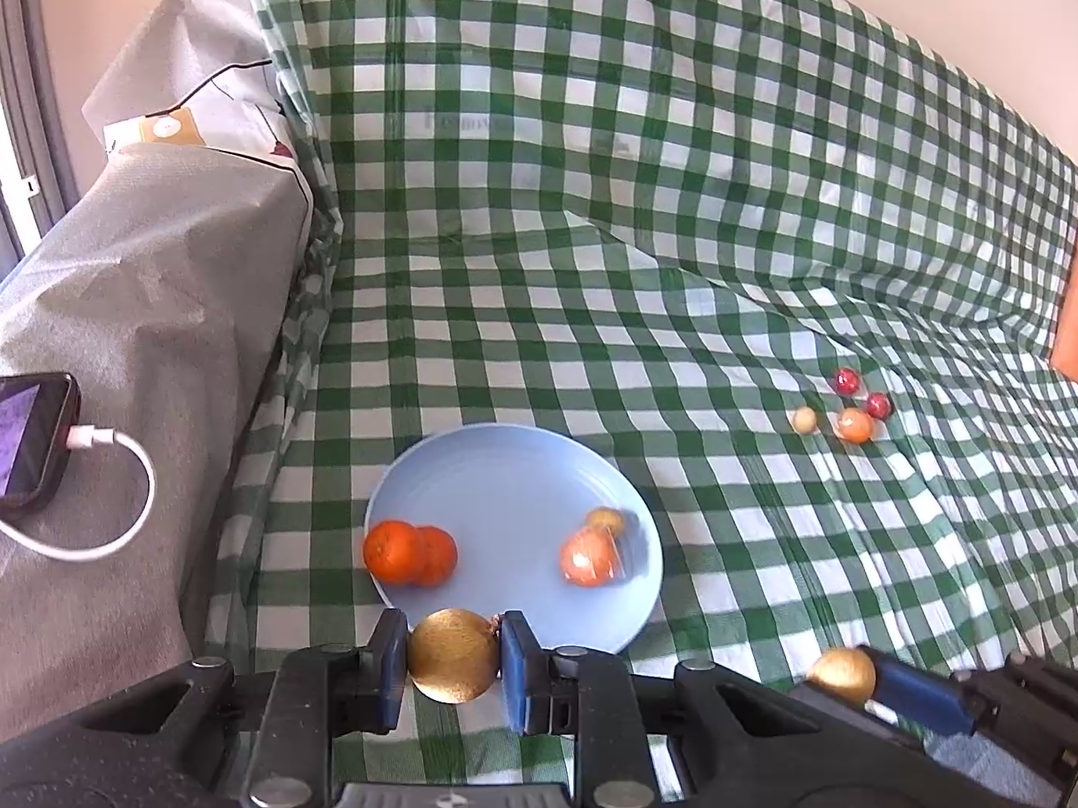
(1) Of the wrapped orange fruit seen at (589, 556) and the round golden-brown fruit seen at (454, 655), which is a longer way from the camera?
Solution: The wrapped orange fruit.
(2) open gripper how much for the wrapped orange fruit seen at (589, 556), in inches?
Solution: ~1.5 in.
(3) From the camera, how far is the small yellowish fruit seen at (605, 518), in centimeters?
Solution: ~39.1 cm.
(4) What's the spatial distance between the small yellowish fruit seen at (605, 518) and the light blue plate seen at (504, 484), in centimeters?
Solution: ~7.8 cm.
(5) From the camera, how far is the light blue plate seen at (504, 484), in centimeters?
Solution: ~42.2 cm.
